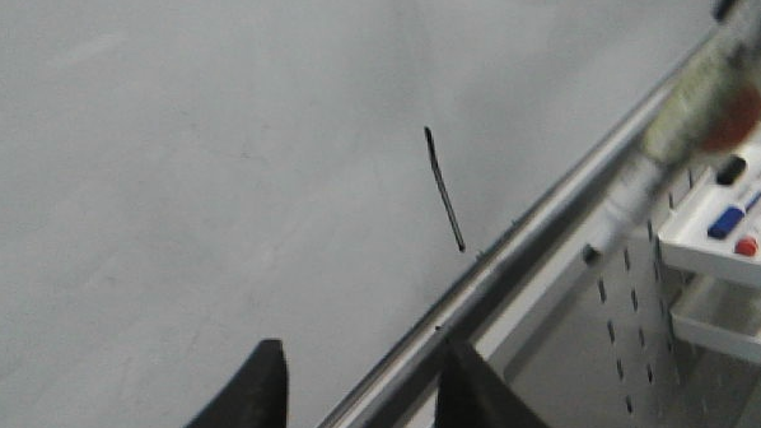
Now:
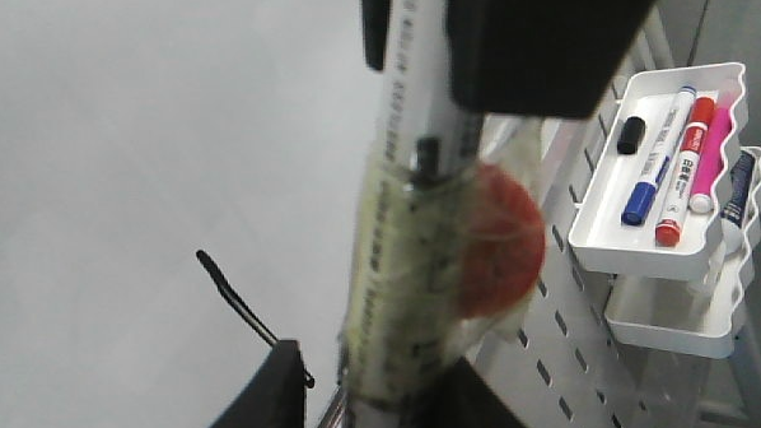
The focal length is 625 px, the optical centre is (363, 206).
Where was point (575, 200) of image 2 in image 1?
[671, 206]
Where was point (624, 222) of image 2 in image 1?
[709, 234]
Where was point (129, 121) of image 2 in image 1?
[415, 29]
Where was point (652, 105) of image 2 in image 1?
[756, 153]
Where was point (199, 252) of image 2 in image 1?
[426, 128]
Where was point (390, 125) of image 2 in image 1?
moved
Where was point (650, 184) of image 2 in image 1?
[740, 210]
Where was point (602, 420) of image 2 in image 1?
[646, 396]
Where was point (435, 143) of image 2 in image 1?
moved
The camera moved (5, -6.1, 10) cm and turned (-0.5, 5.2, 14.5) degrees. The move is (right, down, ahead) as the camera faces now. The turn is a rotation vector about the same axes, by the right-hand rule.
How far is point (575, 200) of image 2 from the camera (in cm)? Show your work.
In image 1: (671, 206)
Lens distortion: small
Corrected for the turn = (671, 206) rotated by (0.5, -5.2, -14.5) degrees = (594, 133)
Shift in y = 133 - 200 = -67 px
Pixels from centre = 133 - 206 = -73 px
Depth = (focal length · move down - pixels from centre · move ahead) / shift = (625 · (-6.1) - (-73) · 10) / (-67) = (-3812.5 - (-730)) / (-67) = -3082.5 / (-67) = 46.0 cm
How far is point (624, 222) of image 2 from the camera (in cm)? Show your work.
In image 1: (709, 234)
Lens distortion: small
Corrected for the turn = (709, 234) rotated by (0.5, -5.2, -14.5) degrees = (634, 151)
Shift in y = 151 - 222 = -71 px
Pixels from centre = 151 - 206 = -55 px
Depth = (focal length · move down - pixels from centre · move ahead) / shift = (625 · (-6.1) - (-55) · 10) / (-71) = (-3812.5 - (-550)) / (-71) = -3262.5 / (-71) = 46.0 cm
